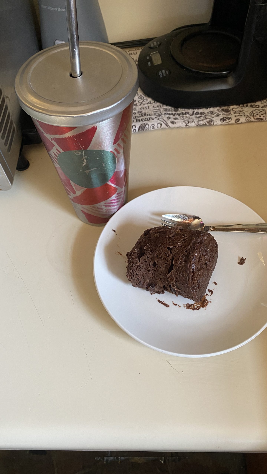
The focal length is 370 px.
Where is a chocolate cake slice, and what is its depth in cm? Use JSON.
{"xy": [173, 261], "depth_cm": 39.0}
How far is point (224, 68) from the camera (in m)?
0.535
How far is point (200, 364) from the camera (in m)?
0.374
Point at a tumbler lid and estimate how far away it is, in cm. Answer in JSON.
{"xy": [80, 91], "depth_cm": 33.2}
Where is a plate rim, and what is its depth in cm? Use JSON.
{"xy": [137, 338], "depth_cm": 36.3}
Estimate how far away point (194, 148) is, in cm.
55.1
